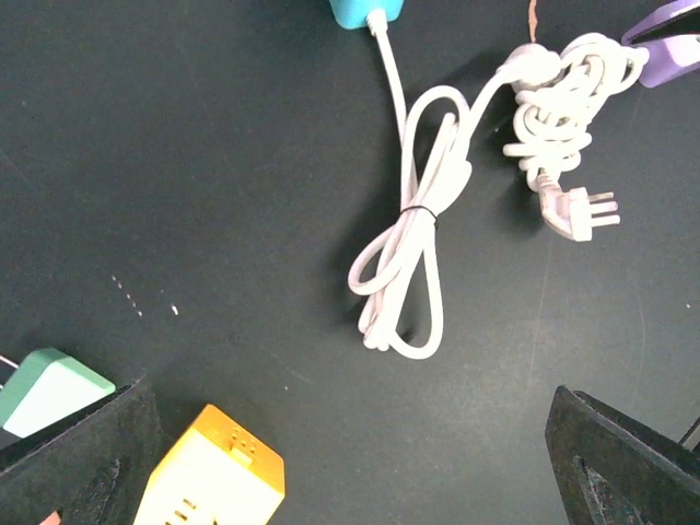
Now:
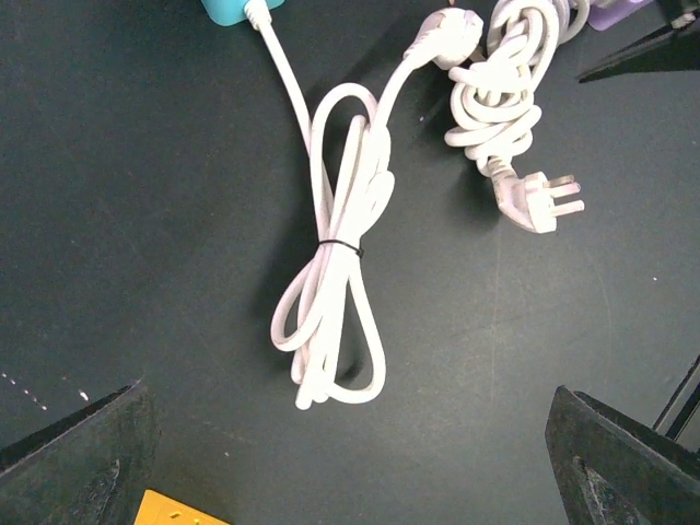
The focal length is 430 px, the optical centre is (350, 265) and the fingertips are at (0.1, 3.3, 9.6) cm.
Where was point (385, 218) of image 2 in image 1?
[457, 203]
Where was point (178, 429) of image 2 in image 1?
[248, 356]
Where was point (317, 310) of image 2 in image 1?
[398, 261]
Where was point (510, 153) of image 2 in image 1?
[559, 168]
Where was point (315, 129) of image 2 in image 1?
[410, 119]
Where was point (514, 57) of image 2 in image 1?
[574, 91]
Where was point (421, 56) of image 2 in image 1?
[511, 74]
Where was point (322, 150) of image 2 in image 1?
[414, 137]
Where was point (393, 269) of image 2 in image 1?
[456, 252]
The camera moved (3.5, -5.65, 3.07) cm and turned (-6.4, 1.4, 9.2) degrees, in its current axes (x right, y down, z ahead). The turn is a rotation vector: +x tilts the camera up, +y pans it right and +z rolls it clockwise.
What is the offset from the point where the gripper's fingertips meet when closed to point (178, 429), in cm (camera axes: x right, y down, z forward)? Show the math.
In image 1: (248, 356)
Lens distortion: small
Corrected for the turn = (248, 356) rotated by (6.4, -1.4, -9.2) degrees = (251, 323)
Parallax in y = 323 - 429 = -106 px
Pixels from centre = 323 - 265 = 58 px
Depth = (focal length * move down - pixels from centre * move ahead) / parallax = (430 * (-5.65) - 58 * 3.07) / (-106) = (-2429.5 - 178.06) / (-106) = -2607.56 / (-106) = 24.6 cm
Right of the camera = (x - centre x) * depth / focal length = (178 - 350) * 24.6 / 430 = -9.8 cm
Down from the camera = (y - centre y) * depth / focal length = (429 - 265) * 24.6 / 430 = 9.4 cm
From the fingertips = (right, down, depth) - fingertips = (-9.8, 9.4, 24.6) - (0.1, 3.3, 9.6) = (-9.9, 6.1, 15.0) cm
Would closing now pinch that exact spot? no
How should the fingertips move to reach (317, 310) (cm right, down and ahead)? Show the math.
In image 1: (398, 261)
Lens distortion: small
Corrected for the turn = (398, 261) rotated by (6.4, -1.4, -9.2) degrees = (383, 206)
Parallax in y = 206 - 310 = -104 px
Pixels from centre = 206 - 265 = -59 px
Depth = (focal length * move down - pixels from centre * move ahead) / parallax = (430 * (-5.65) - (-59) * 3.07) / (-104) = (-2429.5 - (-181.13)) / (-104) = -2248.37 / (-104) = 21.6 cm
Right of the camera = (x - centre x) * depth / focal length = (317 - 350) * 21.6 / 430 = -1.7 cm
Down from the camera = (y - centre y) * depth / focal length = (310 - 265) * 21.6 / 430 = 2.3 cm
From the fingertips = (right, down, depth) - fingertips = (-1.7, 2.3, 21.6) - (0.1, 3.3, 9.6) = (-1.8, -1.0, 12.0) cm
Would closing now pinch that exact spot? no
